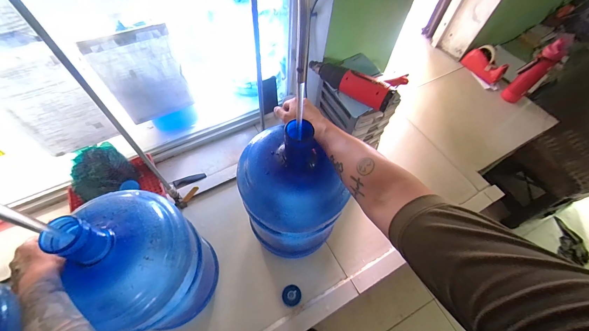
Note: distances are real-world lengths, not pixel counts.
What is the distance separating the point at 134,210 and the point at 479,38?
1458mm

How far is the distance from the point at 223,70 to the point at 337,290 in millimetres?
888

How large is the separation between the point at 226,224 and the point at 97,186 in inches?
17.29

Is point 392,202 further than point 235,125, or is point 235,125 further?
point 235,125

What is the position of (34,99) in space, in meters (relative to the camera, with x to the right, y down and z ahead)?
(-0.626, -0.158, 0.629)

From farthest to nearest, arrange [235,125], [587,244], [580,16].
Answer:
[587,244] → [580,16] → [235,125]

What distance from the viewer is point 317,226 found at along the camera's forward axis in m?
0.583

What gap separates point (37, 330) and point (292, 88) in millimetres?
923

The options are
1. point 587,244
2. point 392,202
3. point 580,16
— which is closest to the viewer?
point 392,202

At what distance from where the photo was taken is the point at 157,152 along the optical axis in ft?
3.056

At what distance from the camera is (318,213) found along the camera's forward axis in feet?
1.855

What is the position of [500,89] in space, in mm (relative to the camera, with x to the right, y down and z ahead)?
(1002, -370, 1267)

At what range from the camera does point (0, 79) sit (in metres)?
0.569

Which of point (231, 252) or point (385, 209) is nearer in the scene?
point (385, 209)

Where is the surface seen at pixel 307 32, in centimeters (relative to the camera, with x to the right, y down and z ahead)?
(4.1, -40.7, 80.0)

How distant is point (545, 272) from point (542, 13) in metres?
1.752

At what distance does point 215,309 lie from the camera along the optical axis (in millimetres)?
735

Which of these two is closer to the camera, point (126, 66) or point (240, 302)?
point (126, 66)

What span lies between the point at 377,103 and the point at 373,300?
3.732ft

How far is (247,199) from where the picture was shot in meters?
0.541

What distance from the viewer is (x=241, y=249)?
2.666ft

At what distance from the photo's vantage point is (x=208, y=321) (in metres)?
0.720

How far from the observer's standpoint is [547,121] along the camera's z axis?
1261 mm
